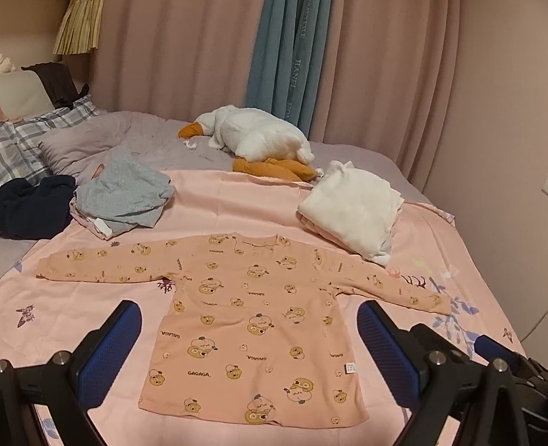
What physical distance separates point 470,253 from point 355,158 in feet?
2.797

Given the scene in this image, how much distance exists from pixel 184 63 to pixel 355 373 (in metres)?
1.485

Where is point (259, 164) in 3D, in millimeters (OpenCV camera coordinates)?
(-42, -178, 776)

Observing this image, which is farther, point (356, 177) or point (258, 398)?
point (356, 177)

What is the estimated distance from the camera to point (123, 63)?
42.17 inches

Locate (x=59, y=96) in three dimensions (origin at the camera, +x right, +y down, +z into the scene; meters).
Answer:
(-0.995, -0.616, 0.786)

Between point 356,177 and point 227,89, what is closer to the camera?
point 356,177

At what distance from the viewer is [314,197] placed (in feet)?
2.259

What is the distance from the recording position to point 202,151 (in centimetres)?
98.8

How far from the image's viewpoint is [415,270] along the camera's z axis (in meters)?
0.648

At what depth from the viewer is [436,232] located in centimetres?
77.2

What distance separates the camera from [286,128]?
2.813 ft

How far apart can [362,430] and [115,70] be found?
5.813ft

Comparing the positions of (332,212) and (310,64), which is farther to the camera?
(310,64)

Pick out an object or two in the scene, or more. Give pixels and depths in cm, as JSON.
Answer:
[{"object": "peach shirt", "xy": [251, 314], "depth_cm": 43.9}, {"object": "grey clothes", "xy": [125, 193], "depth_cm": 59.9}]

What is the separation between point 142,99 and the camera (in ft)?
3.961

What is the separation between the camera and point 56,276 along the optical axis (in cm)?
38.1

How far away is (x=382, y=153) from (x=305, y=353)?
136.0cm
